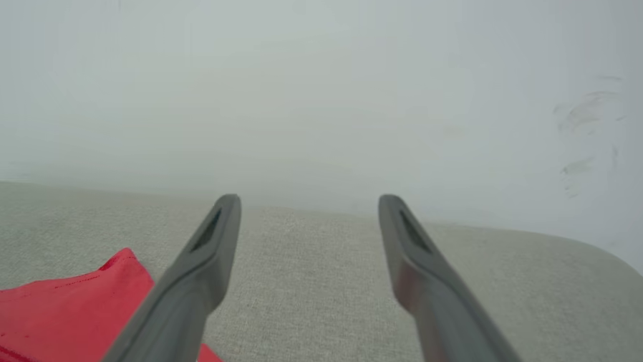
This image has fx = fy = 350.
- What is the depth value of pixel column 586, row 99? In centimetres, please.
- about 53.1 centimetres
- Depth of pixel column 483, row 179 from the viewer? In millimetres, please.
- about 606 millimetres
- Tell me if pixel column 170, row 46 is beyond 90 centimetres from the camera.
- no
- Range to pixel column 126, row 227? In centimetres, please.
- about 40.6 centimetres
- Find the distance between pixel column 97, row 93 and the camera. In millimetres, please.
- about 622 millimetres
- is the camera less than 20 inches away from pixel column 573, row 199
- no
